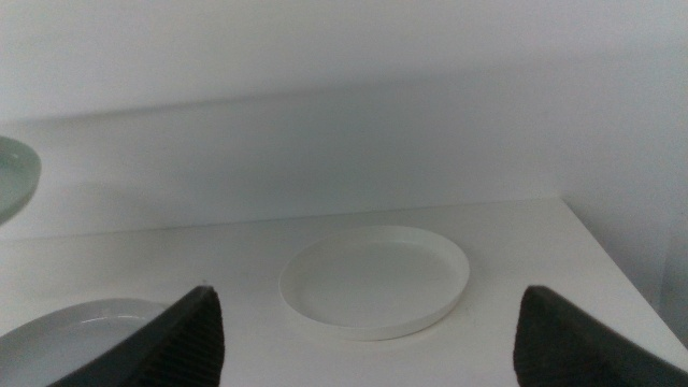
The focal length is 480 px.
Robot, is the white bowl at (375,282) under 8.4 inches from your finger tips? True or false? Answer: False.
